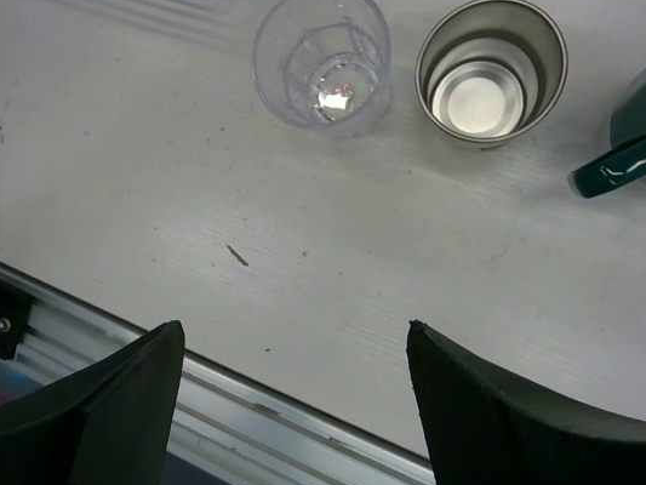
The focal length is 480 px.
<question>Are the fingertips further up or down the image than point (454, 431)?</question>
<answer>up</answer>
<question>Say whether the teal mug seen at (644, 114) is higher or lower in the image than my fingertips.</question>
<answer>higher</answer>
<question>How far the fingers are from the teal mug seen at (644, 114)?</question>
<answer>8.6 inches</answer>
